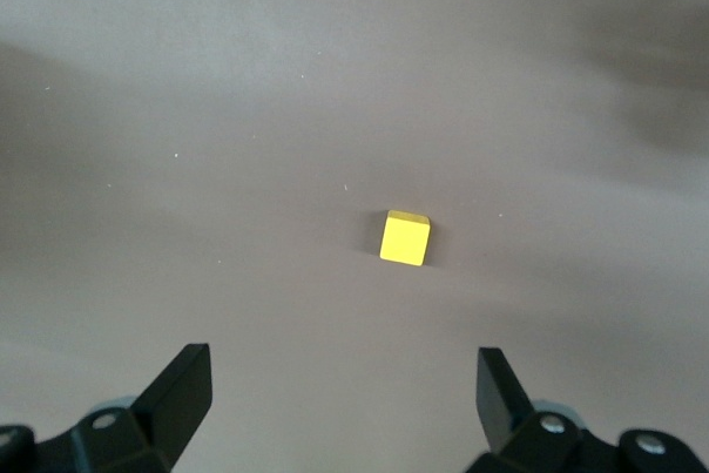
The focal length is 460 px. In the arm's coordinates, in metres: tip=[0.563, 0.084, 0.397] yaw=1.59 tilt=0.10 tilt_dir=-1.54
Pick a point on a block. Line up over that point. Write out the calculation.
Block: pixel (407, 229)
Going straight down, the gripper lands at: (399, 203)
Gap right in the picture ≈ 0.012 m
Gap up in the picture ≈ -0.023 m
Picture right, in the arm's axes = (cos(yaw), sin(yaw)) = (cos(1.59), sin(1.59)) = (-0.019, 1.000)
Picture up, in the arm's axes = (-sin(yaw), cos(yaw)) = (-1.000, -0.019)
Move = gap right × picture right + gap up × picture up = 0.012 × (-0.019, 1.000) + (-0.023) × (-1.000, -0.019) = (0.023, 0.012) m
Goal = tip + move = (0.563, 0.084) + (0.023, 0.012) = (0.586, 0.096) m
Length of the move = √(0.023² + 0.012²) = 0.026 m
Lined up before moving (within 0.02 m)? 0.026 ≥ 0.02, so no
